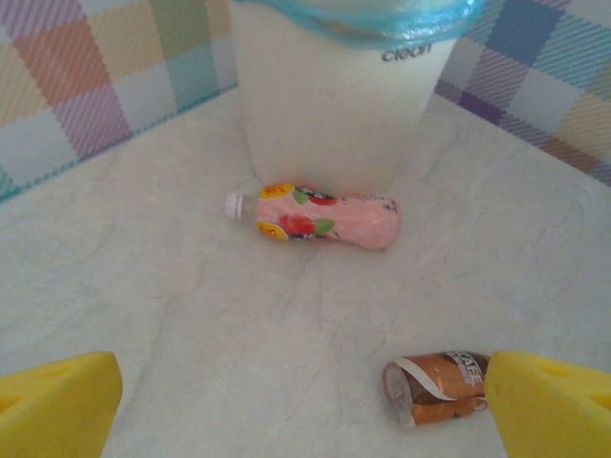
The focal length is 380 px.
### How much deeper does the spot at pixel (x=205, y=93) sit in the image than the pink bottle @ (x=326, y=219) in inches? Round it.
9 inches.

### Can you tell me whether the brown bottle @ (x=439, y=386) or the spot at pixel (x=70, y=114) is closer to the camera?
The brown bottle @ (x=439, y=386).

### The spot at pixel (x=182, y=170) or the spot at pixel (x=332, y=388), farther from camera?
The spot at pixel (x=182, y=170).

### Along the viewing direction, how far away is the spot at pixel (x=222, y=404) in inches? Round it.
14 inches.

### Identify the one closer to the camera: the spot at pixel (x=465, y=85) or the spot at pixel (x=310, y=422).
The spot at pixel (x=310, y=422).

